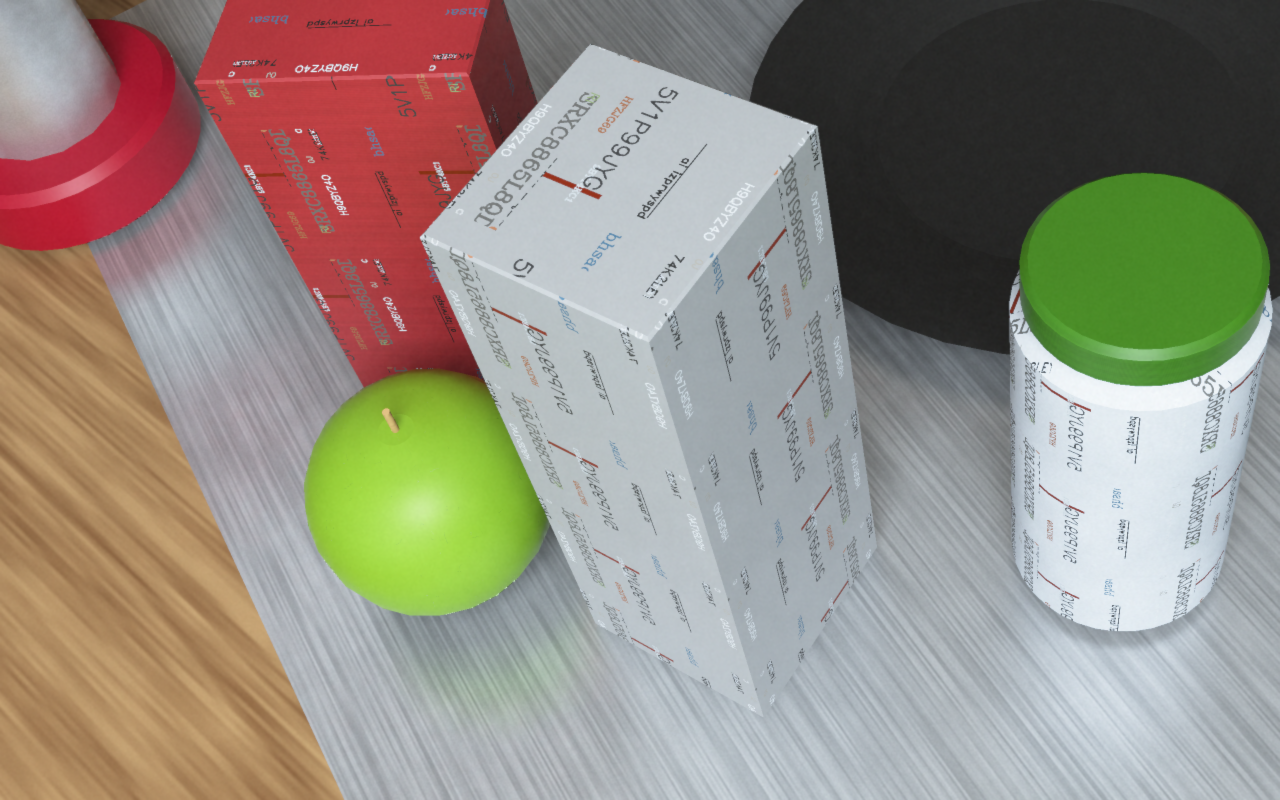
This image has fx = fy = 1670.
I'm trying to tell which is farther from the camera, the box at x=367, y=150 or the jar at x=1133, y=394.
A: the box
B: the jar
A
Depth-wise, which is further back, the spot at x=813, y=455 or the spot at x=800, y=11?
A: the spot at x=813, y=455
B: the spot at x=800, y=11
B
Between the box at x=367, y=150 and the jar at x=1133, y=394, how far is it?
A: 0.233 meters
B: 0.492 meters
C: 0.110 meters
A
Tell me the distance between the camera and the spot at x=1263, y=449.
A: 2.314 meters
B: 1.130 meters
C: 0.552 meters
C
